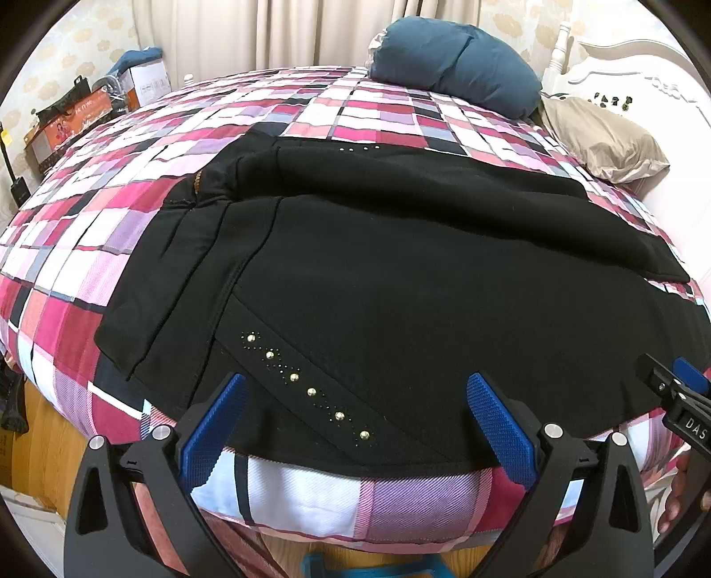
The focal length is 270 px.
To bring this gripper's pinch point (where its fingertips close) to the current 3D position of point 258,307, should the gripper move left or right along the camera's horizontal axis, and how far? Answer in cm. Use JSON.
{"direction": "left", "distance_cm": 5.5}

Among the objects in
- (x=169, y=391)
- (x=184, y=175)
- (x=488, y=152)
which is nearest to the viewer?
(x=169, y=391)

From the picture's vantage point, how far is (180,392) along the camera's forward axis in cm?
11.9

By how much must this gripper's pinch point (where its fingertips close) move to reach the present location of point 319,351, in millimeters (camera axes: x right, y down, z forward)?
(-18, -8, 10)

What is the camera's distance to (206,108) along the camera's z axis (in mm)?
424

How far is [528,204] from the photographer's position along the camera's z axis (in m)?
0.178

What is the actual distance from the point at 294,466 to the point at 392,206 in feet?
0.597

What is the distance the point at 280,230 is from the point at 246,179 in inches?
2.58

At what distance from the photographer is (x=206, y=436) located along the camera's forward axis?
0.236 ft

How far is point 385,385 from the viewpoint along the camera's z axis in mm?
132

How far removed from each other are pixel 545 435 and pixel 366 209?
0.183 metres

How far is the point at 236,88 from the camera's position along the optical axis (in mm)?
536

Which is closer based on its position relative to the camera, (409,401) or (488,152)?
(409,401)

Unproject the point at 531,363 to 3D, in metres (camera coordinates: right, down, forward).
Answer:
(0.109, 0.039, 0.138)

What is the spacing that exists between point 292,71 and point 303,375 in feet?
3.385

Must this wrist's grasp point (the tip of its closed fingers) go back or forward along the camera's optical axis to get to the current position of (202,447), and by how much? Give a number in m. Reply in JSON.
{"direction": "back", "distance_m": 0.063}

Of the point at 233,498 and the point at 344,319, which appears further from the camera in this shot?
the point at 344,319

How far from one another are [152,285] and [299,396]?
0.129 m

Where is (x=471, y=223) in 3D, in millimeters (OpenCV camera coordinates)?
(91, -59, 191)

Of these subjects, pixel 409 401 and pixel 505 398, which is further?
pixel 409 401

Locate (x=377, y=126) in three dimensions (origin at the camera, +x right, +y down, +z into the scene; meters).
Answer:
(0.037, -0.265, 0.354)

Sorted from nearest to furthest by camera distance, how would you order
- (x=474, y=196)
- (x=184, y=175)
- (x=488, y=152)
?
(x=474, y=196), (x=184, y=175), (x=488, y=152)

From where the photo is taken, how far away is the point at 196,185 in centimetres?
19.8

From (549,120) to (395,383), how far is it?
2.931ft

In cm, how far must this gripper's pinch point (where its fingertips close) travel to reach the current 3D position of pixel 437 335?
5.2

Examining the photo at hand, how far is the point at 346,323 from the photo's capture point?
0.490 ft

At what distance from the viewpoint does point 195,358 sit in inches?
5.12
